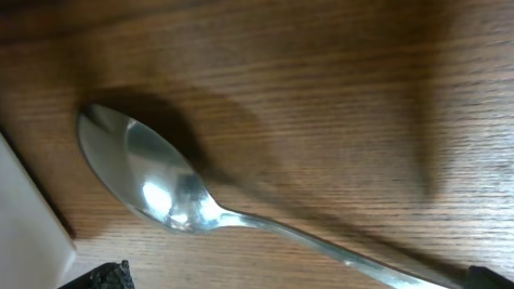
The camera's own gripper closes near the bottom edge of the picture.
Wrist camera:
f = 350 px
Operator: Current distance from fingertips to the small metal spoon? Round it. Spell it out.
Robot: seven centimetres
